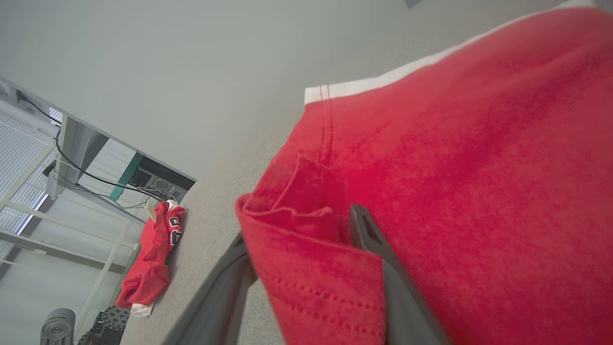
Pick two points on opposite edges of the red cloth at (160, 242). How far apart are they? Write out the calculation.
Actual size ≈ 16.8 cm
Endpoints: (137, 303), (175, 206)
Size in the image = sqrt((175 - 137)^2 + (303 - 206)^2) = 104 px
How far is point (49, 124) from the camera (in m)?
0.872
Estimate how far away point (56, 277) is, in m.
1.563
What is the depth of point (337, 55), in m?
0.550
